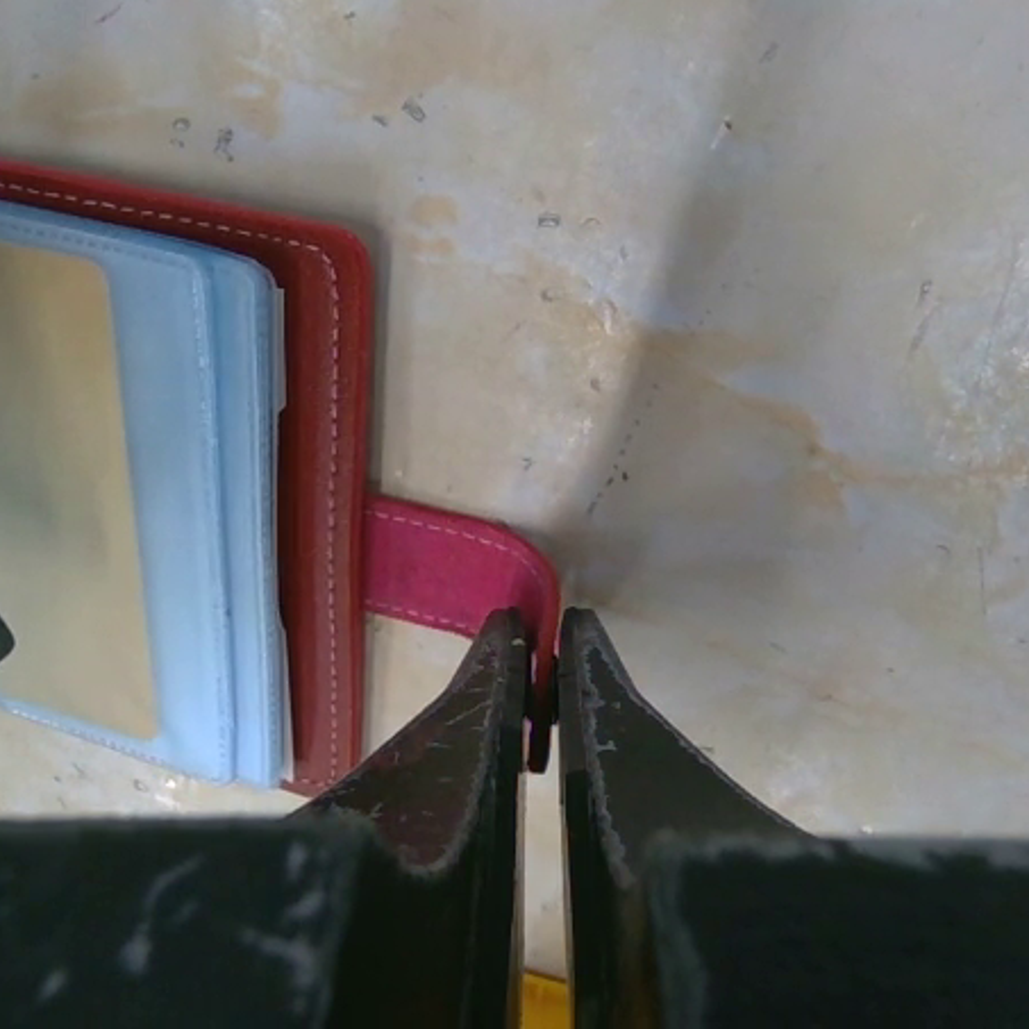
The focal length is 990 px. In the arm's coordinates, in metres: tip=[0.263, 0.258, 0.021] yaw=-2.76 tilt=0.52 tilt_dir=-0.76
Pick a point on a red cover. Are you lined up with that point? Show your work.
Red cover: at (430, 564)
Going straight down, the gripper lands at: (559, 605)
Error right in the picture: about -0.020 m
Error up in the picture: about 0.006 m
Picture right, in the arm's axes = (cos(yaw), sin(yaw)) = (cos(-2.76), sin(-2.76)) = (-0.928, -0.372)
Picture up, in the arm's axes = (-sin(yaw), cos(yaw)) = (0.372, -0.928)
Move = error right * picture right + error up * picture up = -0.020 * (-0.928, -0.372) + 0.006 * (0.372, -0.928) = (0.021, 0.002) m
New position = tip + move = (0.263, 0.258) + (0.021, 0.002) = (0.284, 0.260) m
Distance to move = sqrt(0.021^2 + 0.002^2) = 0.021 m
Lined up (within 0.02 m)? 0.021 >= 0.02, so no
